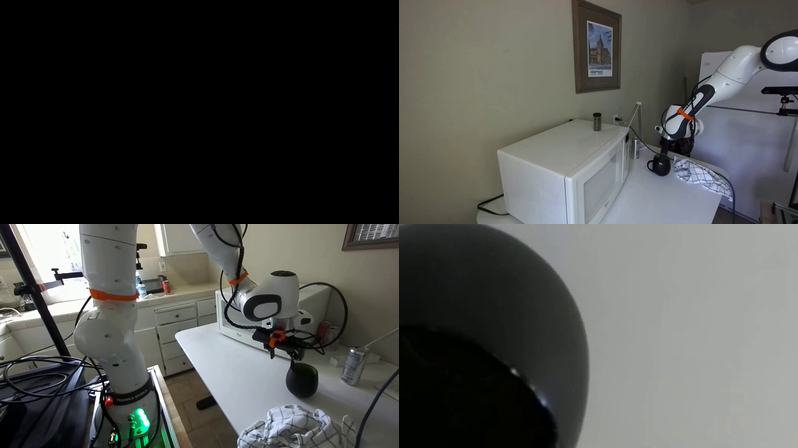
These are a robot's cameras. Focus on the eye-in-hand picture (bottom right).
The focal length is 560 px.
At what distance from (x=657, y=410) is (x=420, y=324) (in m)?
0.15

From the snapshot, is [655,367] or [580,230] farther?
[655,367]

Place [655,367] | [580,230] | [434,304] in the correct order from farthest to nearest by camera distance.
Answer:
[655,367], [580,230], [434,304]

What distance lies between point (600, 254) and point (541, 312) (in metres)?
0.07

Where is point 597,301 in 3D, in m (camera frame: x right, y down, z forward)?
(-0.001, -0.015, 0.245)

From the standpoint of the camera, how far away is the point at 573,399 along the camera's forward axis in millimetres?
168

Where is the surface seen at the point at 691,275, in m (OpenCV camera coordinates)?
(0.039, -0.025, 0.241)

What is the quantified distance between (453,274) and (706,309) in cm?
12.5

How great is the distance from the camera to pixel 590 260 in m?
0.24

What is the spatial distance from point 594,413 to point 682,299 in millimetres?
68

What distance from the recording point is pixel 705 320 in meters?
0.25

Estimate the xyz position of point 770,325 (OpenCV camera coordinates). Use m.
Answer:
(0.075, -0.004, 0.251)

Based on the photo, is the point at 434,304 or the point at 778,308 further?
the point at 778,308

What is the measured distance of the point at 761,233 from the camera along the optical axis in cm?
23.5

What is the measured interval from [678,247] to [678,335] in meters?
0.04

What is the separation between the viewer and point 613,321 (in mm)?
249

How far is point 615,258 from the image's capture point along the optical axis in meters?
0.24

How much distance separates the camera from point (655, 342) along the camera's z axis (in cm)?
25.3

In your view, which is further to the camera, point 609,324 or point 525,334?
point 609,324

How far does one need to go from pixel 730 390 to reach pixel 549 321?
12.5cm

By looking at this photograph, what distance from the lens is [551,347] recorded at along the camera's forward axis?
0.16 metres

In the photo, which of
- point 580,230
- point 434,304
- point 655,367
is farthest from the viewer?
point 655,367

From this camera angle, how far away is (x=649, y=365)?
0.26 m
